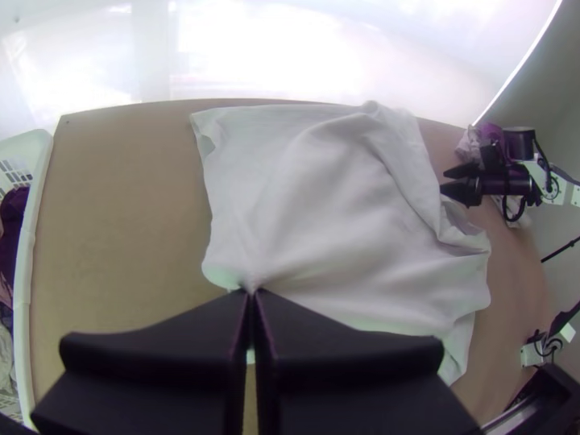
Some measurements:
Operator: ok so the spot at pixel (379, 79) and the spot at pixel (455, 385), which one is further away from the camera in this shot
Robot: The spot at pixel (379, 79)
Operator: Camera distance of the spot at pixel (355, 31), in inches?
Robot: Approx. 24.4 inches
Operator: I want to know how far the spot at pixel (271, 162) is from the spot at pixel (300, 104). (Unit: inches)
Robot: Approx. 7.6 inches
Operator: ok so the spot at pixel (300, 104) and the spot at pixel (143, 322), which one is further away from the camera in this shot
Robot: The spot at pixel (300, 104)
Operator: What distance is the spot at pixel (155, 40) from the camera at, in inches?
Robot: Approx. 19.9 inches
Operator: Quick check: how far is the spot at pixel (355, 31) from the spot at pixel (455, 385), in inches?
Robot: Approx. 32.6 inches
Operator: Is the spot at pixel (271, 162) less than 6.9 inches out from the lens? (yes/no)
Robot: No
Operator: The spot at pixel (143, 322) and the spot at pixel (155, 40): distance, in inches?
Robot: Approx. 24.1 inches
